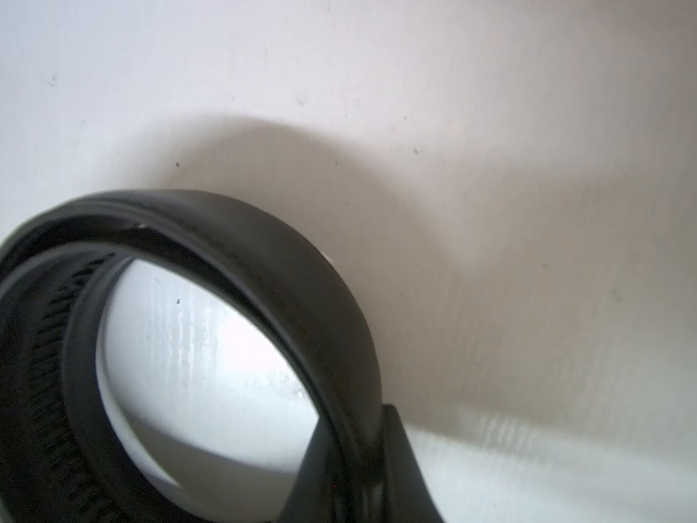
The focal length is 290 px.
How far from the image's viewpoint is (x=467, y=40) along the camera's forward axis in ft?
0.282

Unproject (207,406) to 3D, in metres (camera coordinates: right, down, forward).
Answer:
(-0.058, 0.056, 0.122)

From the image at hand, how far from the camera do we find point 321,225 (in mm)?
101

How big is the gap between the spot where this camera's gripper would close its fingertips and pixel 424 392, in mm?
30

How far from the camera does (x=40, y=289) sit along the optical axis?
9.9 centimetres

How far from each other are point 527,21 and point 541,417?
0.120 metres

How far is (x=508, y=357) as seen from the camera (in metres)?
0.102

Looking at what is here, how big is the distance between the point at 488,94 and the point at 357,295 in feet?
0.237

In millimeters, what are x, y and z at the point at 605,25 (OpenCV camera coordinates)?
(73, -63, 82)

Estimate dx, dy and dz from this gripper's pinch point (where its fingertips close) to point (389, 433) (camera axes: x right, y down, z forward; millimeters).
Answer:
(9, -7, -16)

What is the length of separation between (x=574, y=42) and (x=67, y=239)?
154 mm

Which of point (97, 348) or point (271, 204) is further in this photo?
point (97, 348)

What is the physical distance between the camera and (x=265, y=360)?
116 mm

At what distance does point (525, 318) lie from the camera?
0.323ft

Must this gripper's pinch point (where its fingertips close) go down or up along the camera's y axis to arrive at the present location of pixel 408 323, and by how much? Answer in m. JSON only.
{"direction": "up", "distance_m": 0.029}

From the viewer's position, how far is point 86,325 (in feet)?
0.387

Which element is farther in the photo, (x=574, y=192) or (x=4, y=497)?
(x=4, y=497)

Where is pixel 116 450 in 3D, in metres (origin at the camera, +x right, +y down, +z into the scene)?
(-0.101, 0.076, 0.129)

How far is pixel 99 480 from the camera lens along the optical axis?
126mm

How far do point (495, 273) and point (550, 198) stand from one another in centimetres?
2.7

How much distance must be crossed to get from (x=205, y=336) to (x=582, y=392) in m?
0.139

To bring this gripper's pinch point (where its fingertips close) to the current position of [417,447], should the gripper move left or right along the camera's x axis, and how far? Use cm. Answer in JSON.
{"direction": "right", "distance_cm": 2.5}

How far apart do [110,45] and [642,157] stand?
0.174 metres

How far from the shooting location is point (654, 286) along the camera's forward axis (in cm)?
8.9

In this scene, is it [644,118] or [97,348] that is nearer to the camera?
[644,118]
